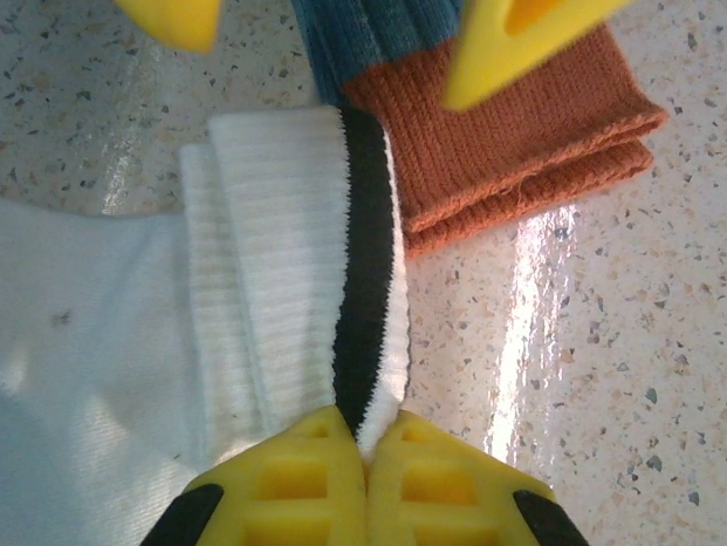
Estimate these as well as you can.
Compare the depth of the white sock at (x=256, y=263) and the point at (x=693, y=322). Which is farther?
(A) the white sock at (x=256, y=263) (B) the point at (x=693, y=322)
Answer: (B) the point at (x=693, y=322)
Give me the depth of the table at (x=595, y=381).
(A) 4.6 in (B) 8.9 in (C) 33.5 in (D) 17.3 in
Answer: (A) 4.6 in
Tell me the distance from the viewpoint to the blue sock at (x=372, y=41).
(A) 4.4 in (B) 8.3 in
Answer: (A) 4.4 in
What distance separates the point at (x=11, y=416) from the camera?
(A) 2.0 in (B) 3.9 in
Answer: (B) 3.9 in
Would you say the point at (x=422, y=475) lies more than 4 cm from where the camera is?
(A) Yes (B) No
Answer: (A) Yes
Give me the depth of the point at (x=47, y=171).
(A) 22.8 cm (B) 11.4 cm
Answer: (B) 11.4 cm
